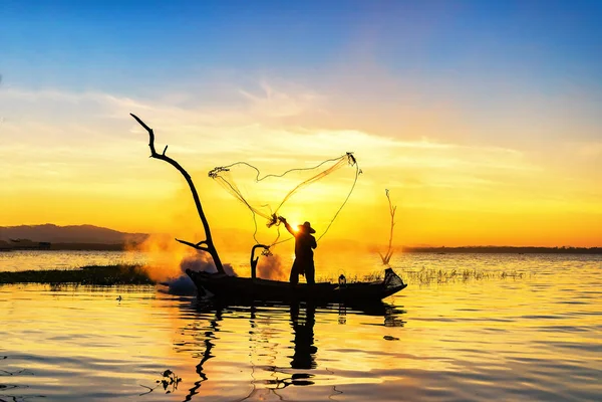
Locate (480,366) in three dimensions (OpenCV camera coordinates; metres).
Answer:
(3.81, 3.51, 13.98)

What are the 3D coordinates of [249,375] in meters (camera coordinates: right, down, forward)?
(-0.97, 3.25, 12.27)

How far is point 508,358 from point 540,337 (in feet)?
15.3

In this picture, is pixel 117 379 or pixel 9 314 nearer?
pixel 117 379

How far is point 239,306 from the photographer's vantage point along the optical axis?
28.2 metres

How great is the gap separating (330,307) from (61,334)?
13.4 m

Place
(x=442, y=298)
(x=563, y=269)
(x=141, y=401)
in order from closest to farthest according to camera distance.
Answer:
(x=141, y=401) → (x=442, y=298) → (x=563, y=269)

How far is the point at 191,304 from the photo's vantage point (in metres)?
28.8

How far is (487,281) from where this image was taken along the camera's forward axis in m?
49.8

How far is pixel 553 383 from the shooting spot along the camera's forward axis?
40.8 ft

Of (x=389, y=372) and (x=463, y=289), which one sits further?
(x=463, y=289)

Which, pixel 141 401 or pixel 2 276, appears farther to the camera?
pixel 2 276

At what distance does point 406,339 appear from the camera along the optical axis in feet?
59.5

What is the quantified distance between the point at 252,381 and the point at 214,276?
743 inches

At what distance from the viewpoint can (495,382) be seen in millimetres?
12305

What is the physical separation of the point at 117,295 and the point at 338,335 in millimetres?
16537

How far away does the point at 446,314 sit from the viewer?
25797mm

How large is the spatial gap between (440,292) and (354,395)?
28055 mm

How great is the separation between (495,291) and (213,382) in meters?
30.5

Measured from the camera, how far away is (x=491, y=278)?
54188 millimetres

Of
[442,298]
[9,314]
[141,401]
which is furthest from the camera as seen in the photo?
[442,298]

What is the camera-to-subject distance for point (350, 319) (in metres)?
23.8

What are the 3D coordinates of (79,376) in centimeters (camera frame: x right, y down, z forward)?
(-404, 320, 1202)
